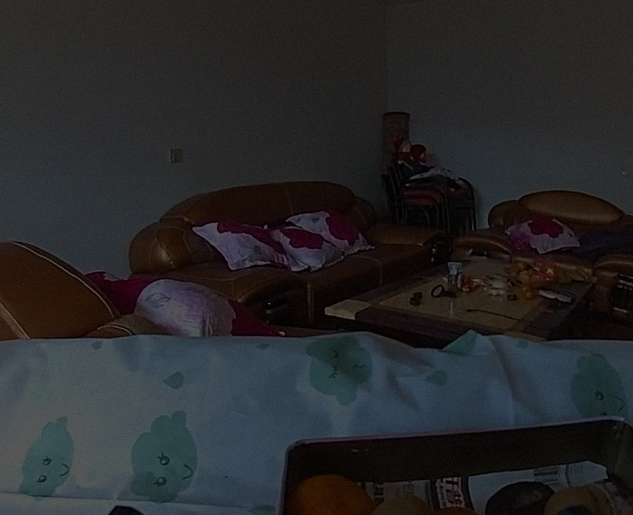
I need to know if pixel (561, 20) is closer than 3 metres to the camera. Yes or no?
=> No
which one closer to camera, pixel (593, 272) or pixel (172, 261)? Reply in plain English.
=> Between pixel (172, 261) and pixel (593, 272), the nearer to the camera turns out to be pixel (172, 261).
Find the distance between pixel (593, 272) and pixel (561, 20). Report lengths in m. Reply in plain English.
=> The straight-line distance between pixel (593, 272) and pixel (561, 20) is 2.48 metres.
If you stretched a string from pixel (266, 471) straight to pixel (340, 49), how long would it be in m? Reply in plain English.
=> Measured point to point, pixel (266, 471) and pixel (340, 49) are 4.31 metres apart.
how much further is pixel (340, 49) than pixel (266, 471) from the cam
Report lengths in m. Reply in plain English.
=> Along the optical axis, pixel (340, 49) is offset behind pixel (266, 471) by 3.80 metres.
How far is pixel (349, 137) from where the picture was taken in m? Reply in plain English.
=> The z-distance from the camera to pixel (349, 137) is 4.21 metres.
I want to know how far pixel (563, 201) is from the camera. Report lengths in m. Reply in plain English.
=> The distance from the camera to pixel (563, 201) is 3.59 metres.
